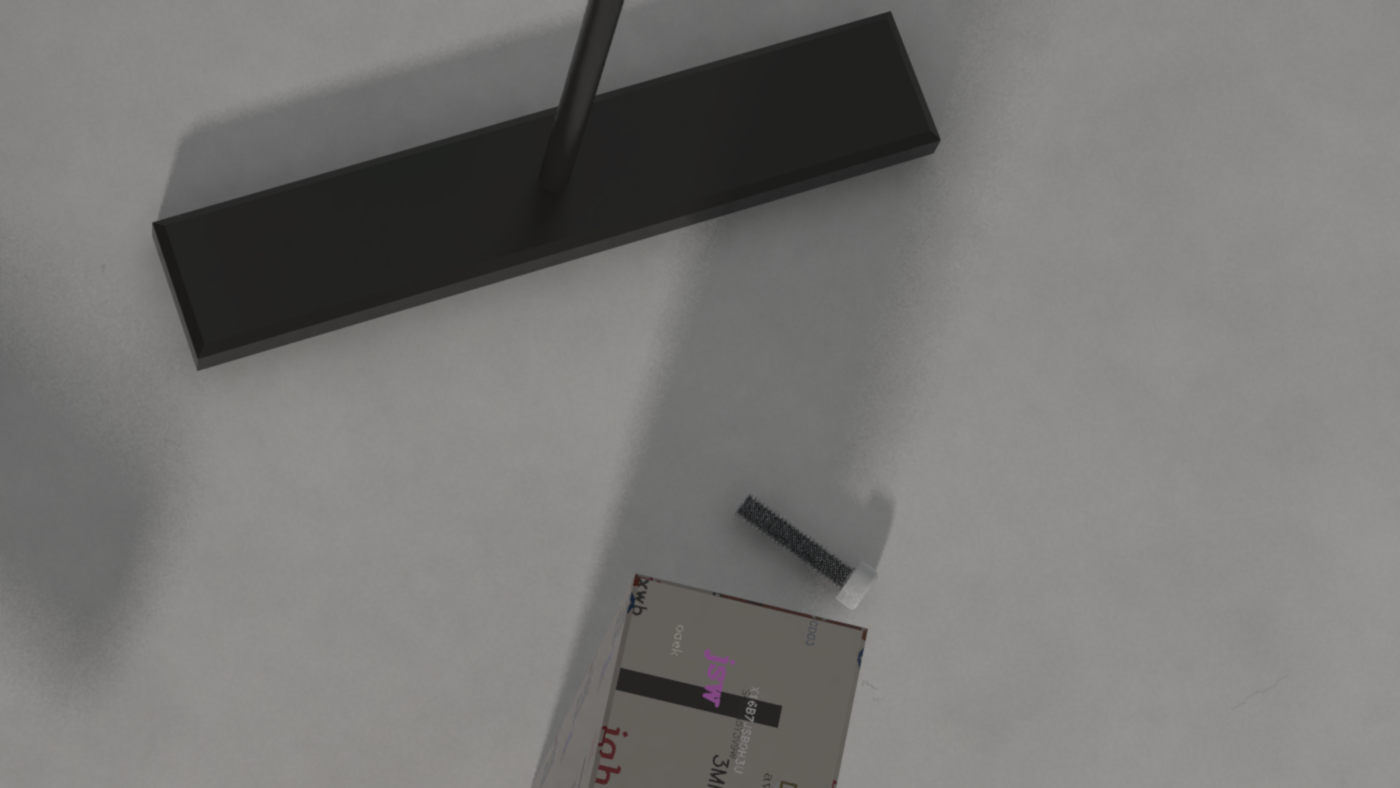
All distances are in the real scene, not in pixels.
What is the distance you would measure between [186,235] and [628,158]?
0.298ft

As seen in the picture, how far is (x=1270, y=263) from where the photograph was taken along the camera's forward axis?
0.83 m

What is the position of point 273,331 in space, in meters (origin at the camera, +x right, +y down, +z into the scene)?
(-0.085, -0.012, 0.781)

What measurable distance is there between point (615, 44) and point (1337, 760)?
209 millimetres

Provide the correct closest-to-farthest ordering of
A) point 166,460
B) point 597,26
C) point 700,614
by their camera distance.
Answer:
point 700,614 < point 597,26 < point 166,460

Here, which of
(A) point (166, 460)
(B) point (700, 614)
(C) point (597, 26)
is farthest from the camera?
(A) point (166, 460)

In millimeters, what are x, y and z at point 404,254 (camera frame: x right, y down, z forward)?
(-59, -28, 788)

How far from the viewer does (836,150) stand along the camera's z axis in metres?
0.81

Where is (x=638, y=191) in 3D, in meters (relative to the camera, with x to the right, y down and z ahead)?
(-0.012, -0.041, 0.799)

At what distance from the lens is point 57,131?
799mm

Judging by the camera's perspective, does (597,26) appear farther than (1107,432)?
No

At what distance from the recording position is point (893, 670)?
2.590ft

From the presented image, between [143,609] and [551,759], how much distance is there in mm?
100

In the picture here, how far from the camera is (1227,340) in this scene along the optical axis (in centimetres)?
82.0

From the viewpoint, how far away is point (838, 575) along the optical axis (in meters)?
0.79

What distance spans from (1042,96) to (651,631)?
0.852ft

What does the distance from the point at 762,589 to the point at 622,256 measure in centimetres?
7.5

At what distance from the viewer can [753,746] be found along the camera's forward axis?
0.60 m

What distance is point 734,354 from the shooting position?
804 mm

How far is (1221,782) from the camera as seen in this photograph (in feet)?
2.60

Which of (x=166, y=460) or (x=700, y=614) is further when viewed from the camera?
(x=166, y=460)

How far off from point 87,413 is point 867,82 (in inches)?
6.83
